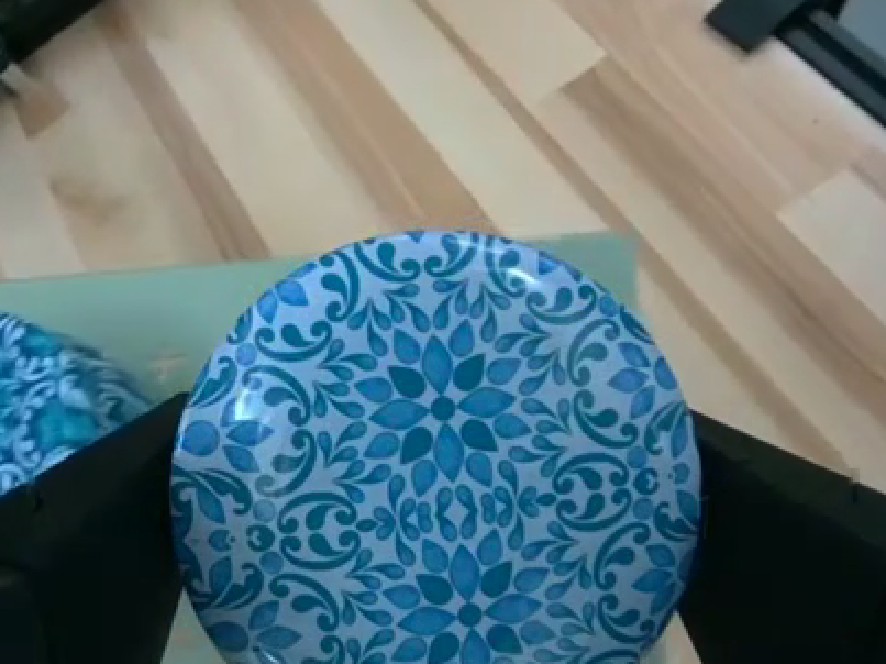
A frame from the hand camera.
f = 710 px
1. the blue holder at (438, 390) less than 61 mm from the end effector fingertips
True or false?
true
